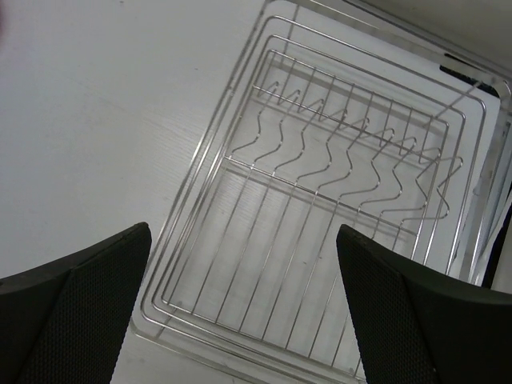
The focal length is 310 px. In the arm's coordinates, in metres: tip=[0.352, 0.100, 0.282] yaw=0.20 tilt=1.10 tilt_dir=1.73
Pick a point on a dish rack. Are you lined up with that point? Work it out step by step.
Dish rack: at (331, 132)
Where the gripper would land if lowered vertically: (234, 251)
Offset right in the image ≈ 0.133 m
Offset up in the image ≈ 0.169 m
Image right, in the arm's axes = (cos(yaw), sin(yaw)) = (cos(0.20), sin(0.20)) = (0.980, 0.199)
Image up, in the arm's axes = (-sin(yaw), cos(yaw)) = (-0.199, 0.980)
Move = offset right × image right + offset up × image up = 0.133 × (0.980, 0.199) + 0.169 × (-0.199, 0.980) = (0.097, 0.192) m
Goal = tip + move = (0.352, 0.100) + (0.097, 0.192) = (0.449, 0.292) m
Distance to move = √(0.097² + 0.192²) = 0.215 m
Lined up (within 0.02 m)? 0.215 ≥ 0.02, so no
